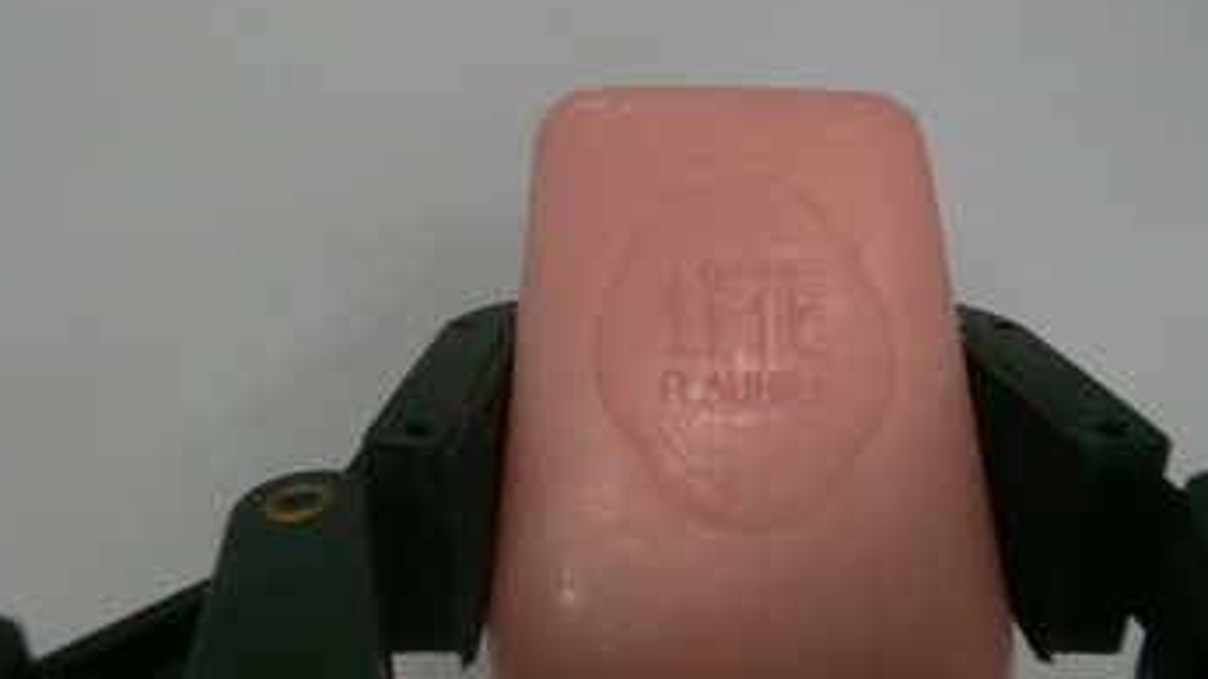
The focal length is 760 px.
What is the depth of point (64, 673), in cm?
5.6
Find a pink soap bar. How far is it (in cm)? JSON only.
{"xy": [751, 561], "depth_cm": 6.9}
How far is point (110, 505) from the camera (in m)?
0.144
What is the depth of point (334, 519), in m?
0.063
